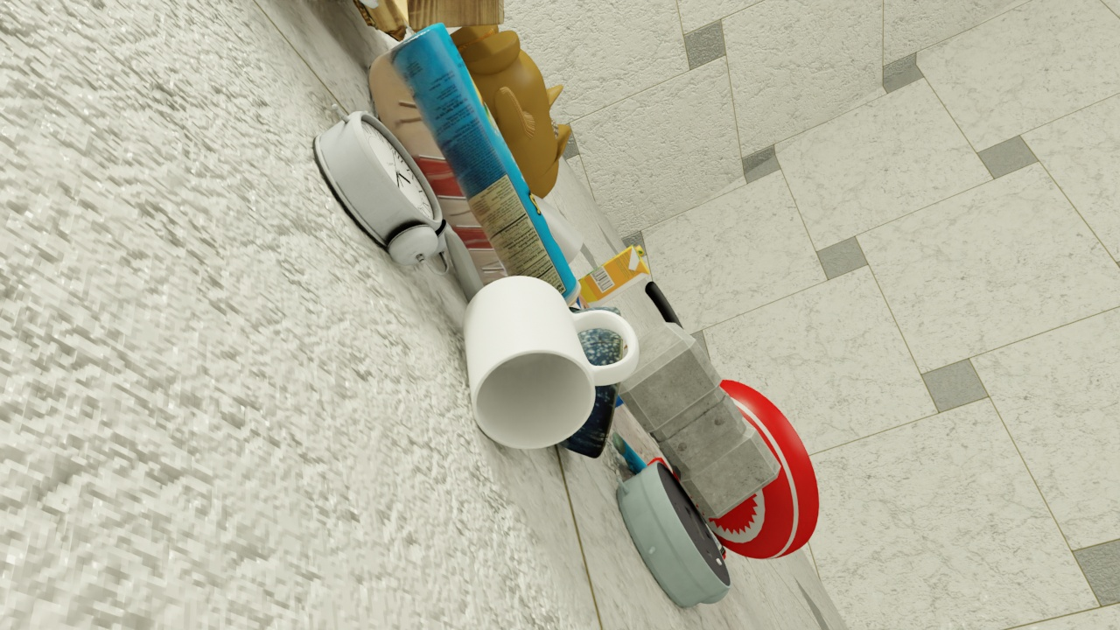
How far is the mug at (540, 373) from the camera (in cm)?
51.5
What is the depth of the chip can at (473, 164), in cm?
60.8
